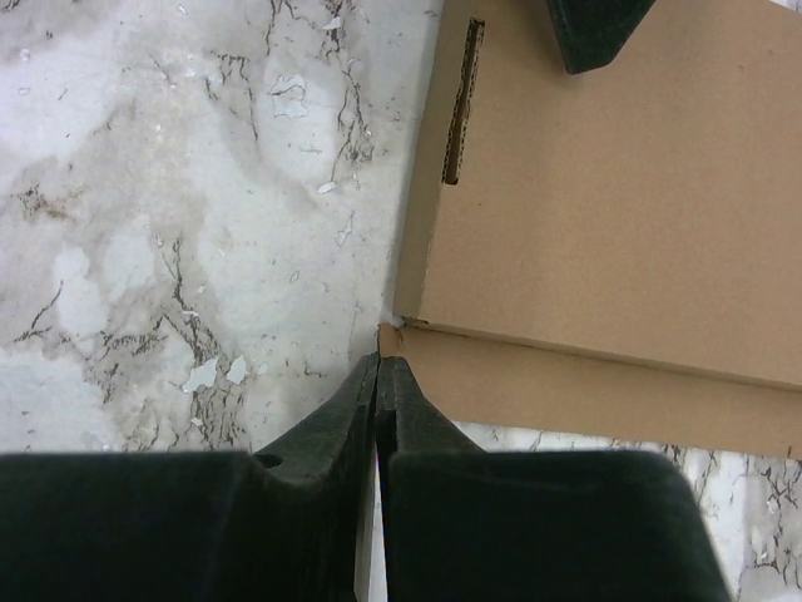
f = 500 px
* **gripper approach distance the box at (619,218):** 38 millimetres.
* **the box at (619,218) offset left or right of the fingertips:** 76 millimetres to the right.
